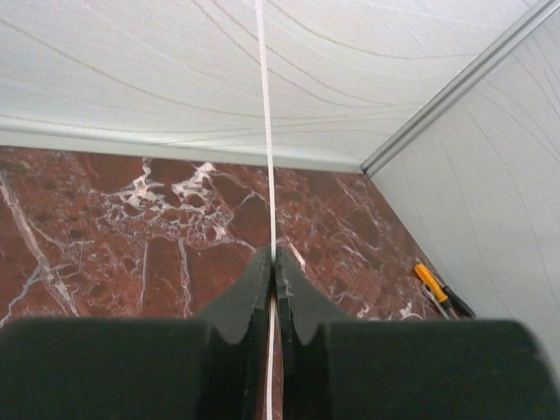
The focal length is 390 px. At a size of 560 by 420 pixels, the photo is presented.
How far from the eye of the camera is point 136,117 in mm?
428

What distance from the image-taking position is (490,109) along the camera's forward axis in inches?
28.90

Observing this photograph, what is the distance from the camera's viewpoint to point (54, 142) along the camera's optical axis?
36.9cm

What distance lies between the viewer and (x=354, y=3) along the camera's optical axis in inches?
17.11

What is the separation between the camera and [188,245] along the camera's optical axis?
1.291 feet

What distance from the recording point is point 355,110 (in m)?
0.658

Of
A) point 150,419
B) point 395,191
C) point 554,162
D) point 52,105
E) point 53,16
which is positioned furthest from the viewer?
point 395,191

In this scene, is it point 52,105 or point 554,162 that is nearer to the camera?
point 52,105

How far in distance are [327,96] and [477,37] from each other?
30.1 cm

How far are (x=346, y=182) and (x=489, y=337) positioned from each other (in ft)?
2.349

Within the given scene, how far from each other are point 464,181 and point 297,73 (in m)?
0.455

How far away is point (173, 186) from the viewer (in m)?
0.433

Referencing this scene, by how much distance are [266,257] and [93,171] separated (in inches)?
12.11

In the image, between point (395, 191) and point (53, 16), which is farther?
point (395, 191)

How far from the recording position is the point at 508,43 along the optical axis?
2.289 feet

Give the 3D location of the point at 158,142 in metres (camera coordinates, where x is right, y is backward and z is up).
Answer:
(-0.148, -0.464, 0.082)

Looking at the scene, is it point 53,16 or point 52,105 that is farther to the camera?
point 52,105

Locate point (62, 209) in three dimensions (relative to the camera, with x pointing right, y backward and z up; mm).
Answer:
(-188, -328, 0)

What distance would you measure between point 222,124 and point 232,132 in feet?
0.093

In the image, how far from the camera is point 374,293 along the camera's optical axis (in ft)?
1.828

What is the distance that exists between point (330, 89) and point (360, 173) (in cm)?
31.7

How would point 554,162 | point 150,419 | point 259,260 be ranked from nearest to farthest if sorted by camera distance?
point 150,419 → point 259,260 → point 554,162

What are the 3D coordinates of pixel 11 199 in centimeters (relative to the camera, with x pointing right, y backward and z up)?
(-21.6, -30.4, 0.8)
